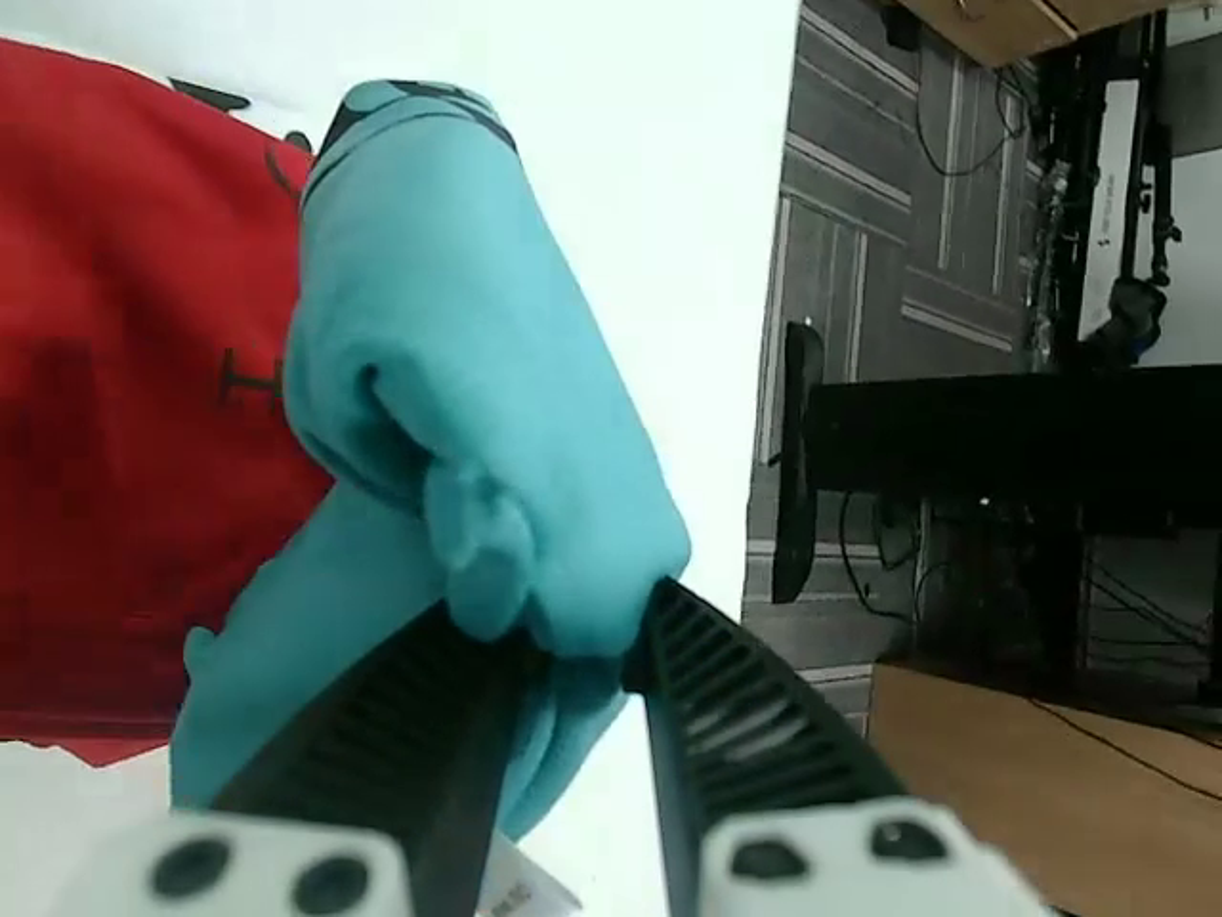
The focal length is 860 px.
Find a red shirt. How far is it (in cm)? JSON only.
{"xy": [134, 383], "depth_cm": 20.6}
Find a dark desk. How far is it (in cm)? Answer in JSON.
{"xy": [1012, 440], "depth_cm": 120.1}
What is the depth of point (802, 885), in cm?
7.1
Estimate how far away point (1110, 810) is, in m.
1.318
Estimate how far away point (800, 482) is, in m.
1.520
